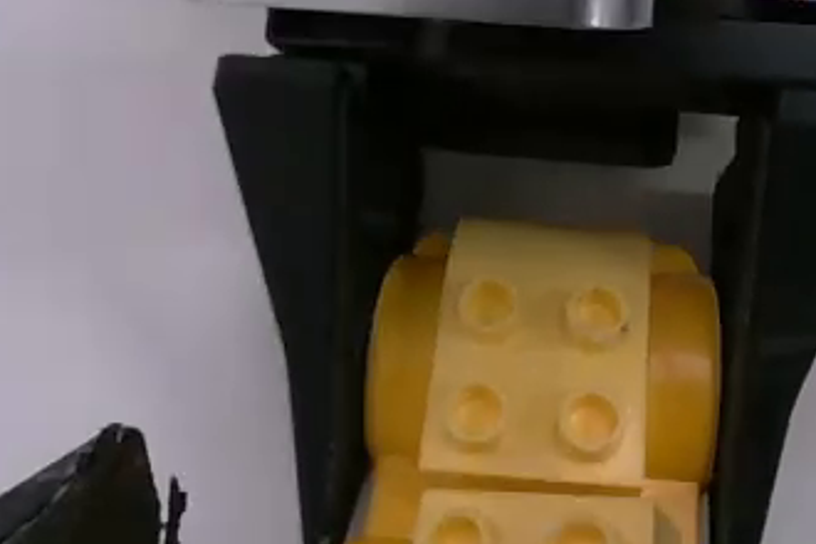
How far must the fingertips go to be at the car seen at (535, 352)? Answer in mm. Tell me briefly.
The Euclidean distance from the gripper fingertips to the car seen at (535, 352) is 50 millimeters.
